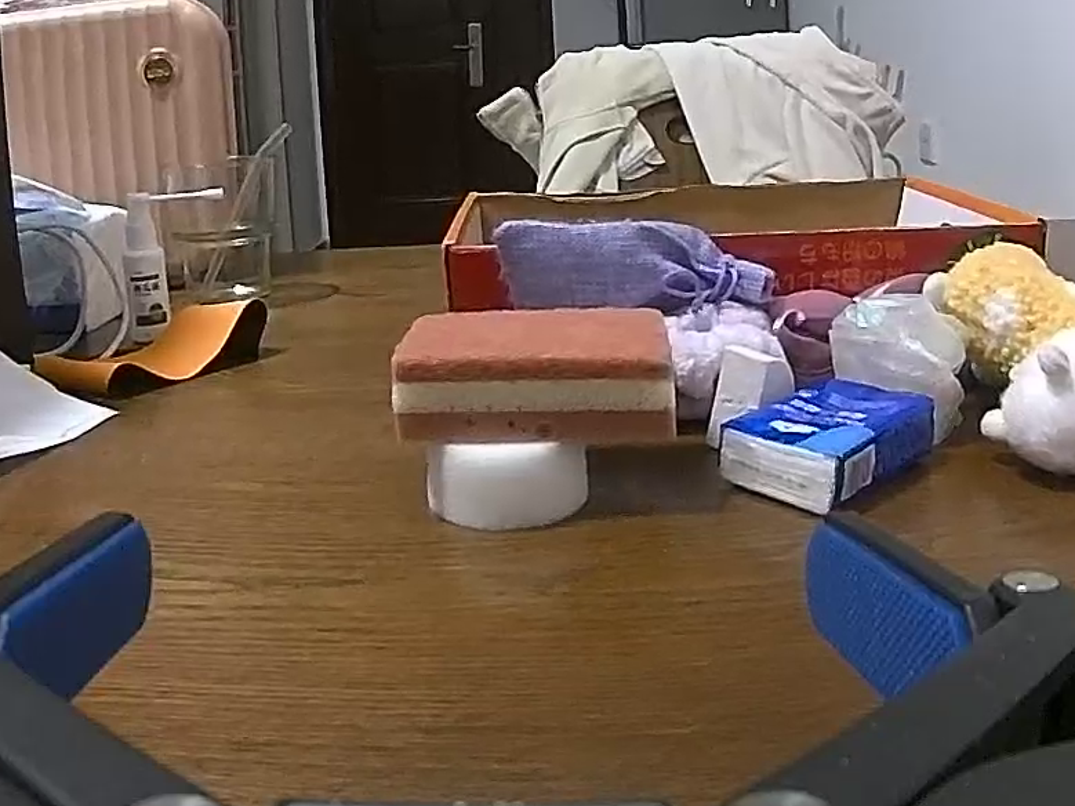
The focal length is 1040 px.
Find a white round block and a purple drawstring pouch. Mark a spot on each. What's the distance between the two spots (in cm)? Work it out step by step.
White round block: pixel (505, 480), depth ≈ 35.0 cm
Purple drawstring pouch: pixel (607, 267), depth ≈ 46.4 cm
Difference in the image plane ≈ 8.8 cm
Depth difference = 46.4 - 35.0 = 11.4 cm
Total distance = sqrt(difference in the image plane^2 + depth difference^2) = sqrt(8.8^2 + 11.4^2) = 14.4 cm
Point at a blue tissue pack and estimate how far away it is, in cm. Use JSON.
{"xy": [821, 440], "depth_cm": 34.5}
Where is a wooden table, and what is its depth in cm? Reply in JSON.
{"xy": [282, 522], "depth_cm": 36.9}
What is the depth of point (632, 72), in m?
1.448
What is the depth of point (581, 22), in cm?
486.8
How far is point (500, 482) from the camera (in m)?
0.350
